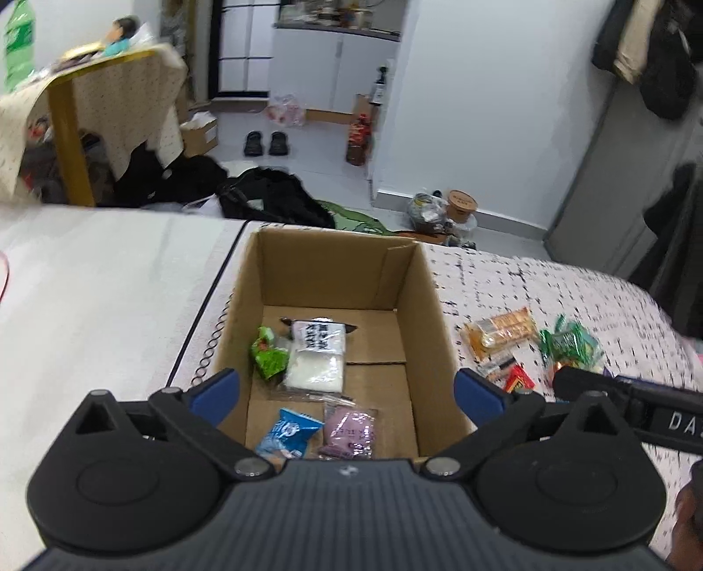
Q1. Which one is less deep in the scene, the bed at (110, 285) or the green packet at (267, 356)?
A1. It looks like the green packet is nearer.

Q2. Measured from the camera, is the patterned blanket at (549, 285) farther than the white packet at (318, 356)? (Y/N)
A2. Y

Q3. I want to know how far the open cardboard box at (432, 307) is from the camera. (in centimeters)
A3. Around 25.3 centimeters.

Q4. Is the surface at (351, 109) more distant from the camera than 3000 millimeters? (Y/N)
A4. N

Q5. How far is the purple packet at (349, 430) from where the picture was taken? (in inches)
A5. It's about 9.0 inches away.

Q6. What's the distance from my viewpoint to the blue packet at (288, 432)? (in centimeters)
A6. I'd say 21.7 centimeters.

